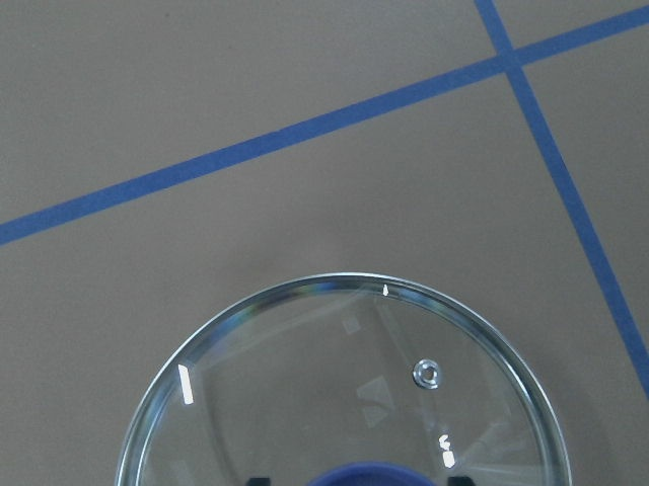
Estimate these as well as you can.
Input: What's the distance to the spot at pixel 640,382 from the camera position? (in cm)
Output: Depth: 24.1 centimeters.
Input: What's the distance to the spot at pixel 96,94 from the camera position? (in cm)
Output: Depth: 23.9 centimeters.
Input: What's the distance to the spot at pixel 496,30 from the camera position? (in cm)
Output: Depth: 25.8 centimeters.
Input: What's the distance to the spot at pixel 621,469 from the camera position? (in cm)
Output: Depth: 23.6 centimeters.
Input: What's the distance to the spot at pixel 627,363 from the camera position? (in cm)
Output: Depth: 24.2 centimeters.
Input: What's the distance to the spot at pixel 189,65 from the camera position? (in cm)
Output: Depth: 24.4 centimeters.
